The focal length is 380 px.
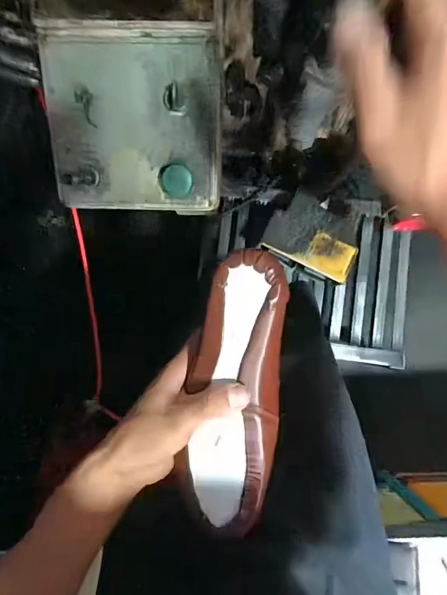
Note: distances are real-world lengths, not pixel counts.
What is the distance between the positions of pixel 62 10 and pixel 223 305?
431 mm

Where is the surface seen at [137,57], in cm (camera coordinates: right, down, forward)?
(-11.2, -31.2, 49.0)

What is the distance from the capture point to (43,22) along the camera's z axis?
46.4cm

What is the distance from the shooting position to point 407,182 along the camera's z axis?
0.731 feet

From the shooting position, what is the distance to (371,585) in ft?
1.394

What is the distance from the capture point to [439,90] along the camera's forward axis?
20.8cm

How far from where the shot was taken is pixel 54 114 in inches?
19.96

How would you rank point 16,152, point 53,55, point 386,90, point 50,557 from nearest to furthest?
point 386,90, point 50,557, point 53,55, point 16,152

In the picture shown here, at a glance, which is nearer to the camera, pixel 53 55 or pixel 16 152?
pixel 53 55

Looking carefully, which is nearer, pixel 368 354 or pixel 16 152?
pixel 16 152

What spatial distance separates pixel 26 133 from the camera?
899 mm

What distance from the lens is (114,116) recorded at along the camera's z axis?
0.520 metres

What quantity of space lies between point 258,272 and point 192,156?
10.81 inches

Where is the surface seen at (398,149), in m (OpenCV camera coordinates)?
(0.102, -0.087, 0.221)

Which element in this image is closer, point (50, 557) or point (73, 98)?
point (50, 557)

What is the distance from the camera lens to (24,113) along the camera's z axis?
882mm

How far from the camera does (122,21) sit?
18.96 inches

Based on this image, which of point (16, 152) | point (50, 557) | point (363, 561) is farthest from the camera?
point (16, 152)

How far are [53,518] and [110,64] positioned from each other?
0.523m

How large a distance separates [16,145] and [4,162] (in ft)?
0.173

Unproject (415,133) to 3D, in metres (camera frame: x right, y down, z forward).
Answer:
(0.109, -0.094, 0.215)

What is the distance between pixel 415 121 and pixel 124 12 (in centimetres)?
43.9

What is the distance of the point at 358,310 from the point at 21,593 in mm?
937
